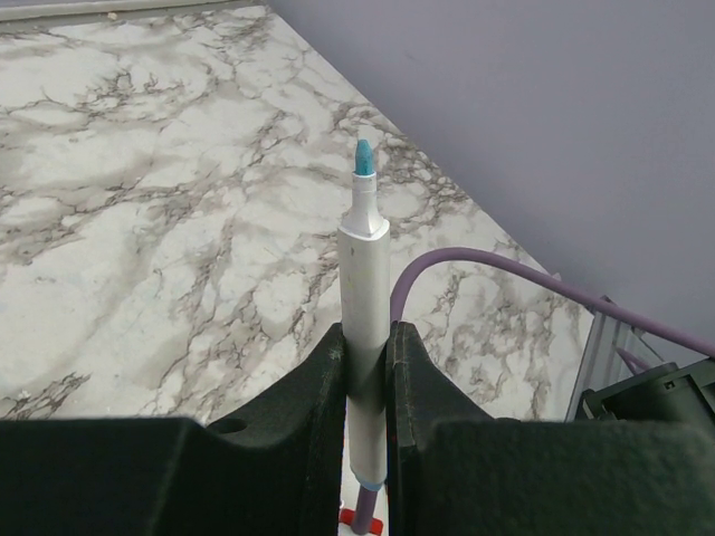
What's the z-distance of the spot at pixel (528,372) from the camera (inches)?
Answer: I'd say 22.7in.
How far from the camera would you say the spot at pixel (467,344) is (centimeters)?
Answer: The depth is 55.4cm.
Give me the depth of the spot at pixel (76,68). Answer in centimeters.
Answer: Depth: 50.8cm.
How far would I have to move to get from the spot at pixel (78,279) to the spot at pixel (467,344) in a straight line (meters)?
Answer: Around 0.389m.
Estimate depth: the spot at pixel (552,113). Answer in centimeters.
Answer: Roughly 66.3cm from the viewpoint.
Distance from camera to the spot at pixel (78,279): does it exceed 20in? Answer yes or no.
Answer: no
